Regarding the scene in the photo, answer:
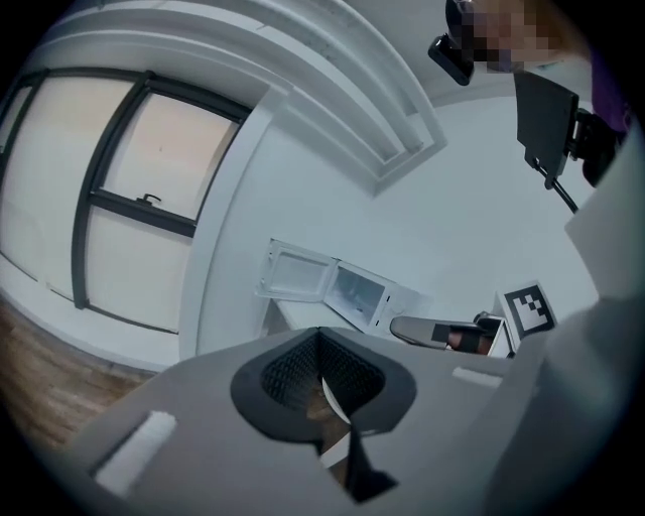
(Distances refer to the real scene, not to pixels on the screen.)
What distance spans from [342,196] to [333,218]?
0.17 metres

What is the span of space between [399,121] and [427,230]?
29.32 inches

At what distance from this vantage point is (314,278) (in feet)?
2.36

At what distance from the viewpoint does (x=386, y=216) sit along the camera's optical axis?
1.03 meters

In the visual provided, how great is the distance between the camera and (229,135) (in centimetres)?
73.9

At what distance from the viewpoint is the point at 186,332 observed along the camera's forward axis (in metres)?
0.61

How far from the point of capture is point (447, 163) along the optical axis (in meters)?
0.72

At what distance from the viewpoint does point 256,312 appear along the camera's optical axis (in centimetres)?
83.9

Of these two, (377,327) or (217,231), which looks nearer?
(377,327)

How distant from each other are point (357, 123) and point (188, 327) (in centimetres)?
170.4

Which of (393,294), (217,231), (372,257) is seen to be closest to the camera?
(393,294)

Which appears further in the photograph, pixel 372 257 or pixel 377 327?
pixel 372 257

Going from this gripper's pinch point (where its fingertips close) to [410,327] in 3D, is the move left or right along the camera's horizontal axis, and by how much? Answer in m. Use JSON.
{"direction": "right", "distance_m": 0.105}

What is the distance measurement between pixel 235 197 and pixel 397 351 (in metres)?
0.82

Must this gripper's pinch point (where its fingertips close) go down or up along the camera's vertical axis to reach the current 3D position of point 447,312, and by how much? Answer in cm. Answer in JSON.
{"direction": "down", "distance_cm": 23.1}

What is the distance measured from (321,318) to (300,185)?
714 mm

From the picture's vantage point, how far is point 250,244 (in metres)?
0.75

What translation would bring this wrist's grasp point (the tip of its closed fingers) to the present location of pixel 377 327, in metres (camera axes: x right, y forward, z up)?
(0.198, 0.385, -0.205)

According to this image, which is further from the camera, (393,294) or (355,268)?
(355,268)

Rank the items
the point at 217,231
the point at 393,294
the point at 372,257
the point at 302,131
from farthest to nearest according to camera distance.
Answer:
the point at 372,257, the point at 302,131, the point at 217,231, the point at 393,294

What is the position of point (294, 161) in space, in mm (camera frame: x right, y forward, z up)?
(-141, 783, 529)

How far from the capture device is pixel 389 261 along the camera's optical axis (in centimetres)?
92.7

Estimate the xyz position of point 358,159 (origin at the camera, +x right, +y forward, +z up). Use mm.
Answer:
(288, 1012, 709)

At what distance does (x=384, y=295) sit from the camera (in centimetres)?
53.8

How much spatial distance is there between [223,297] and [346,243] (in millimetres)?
863

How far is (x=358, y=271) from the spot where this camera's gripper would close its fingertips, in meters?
0.57

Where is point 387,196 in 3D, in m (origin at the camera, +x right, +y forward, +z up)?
(0.515, 1.060, 0.446)
